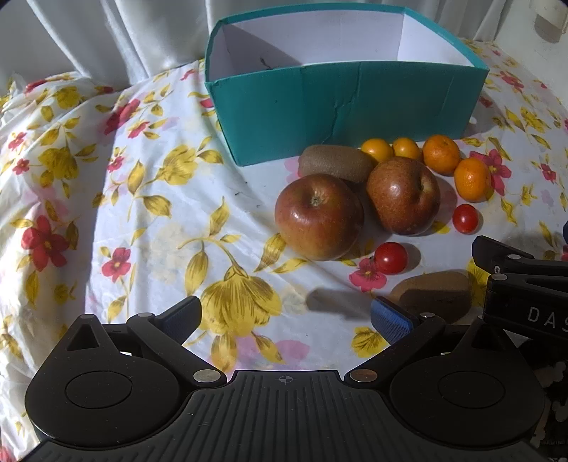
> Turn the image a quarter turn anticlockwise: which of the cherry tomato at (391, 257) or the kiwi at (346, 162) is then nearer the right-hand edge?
the cherry tomato
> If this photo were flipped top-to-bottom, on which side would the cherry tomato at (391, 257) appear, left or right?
right
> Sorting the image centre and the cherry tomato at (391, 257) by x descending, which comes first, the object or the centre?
the object
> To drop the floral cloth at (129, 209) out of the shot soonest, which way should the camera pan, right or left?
right
